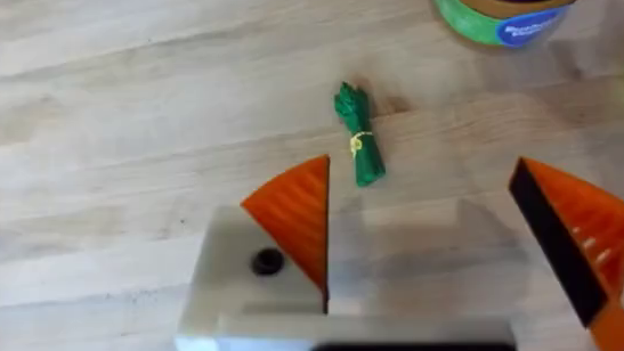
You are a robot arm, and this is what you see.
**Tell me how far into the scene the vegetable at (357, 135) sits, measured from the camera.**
416 mm

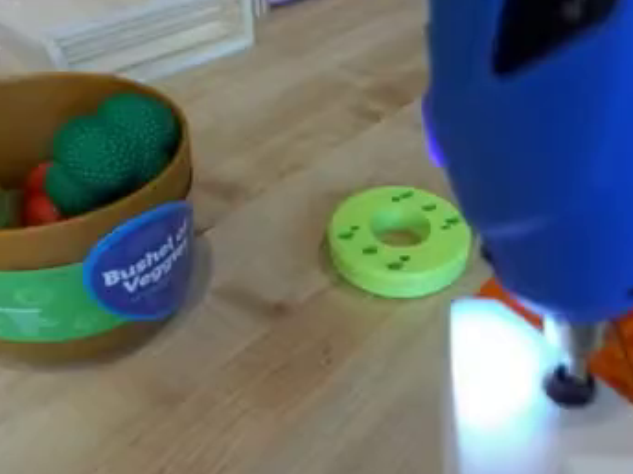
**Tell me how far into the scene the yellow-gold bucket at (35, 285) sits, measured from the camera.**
321 mm

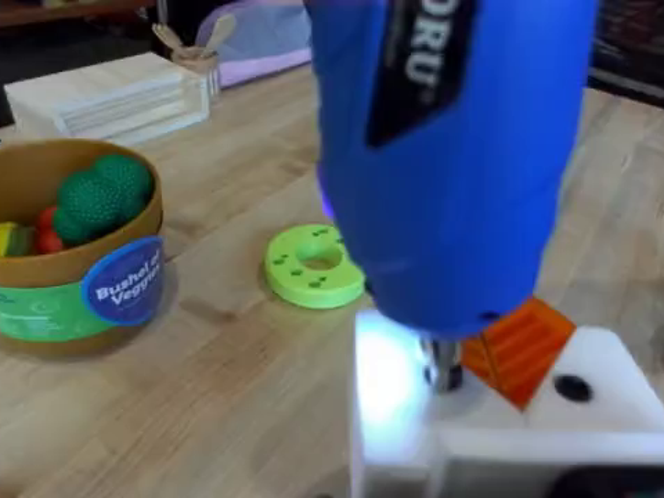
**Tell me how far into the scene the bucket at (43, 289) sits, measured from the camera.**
293 mm

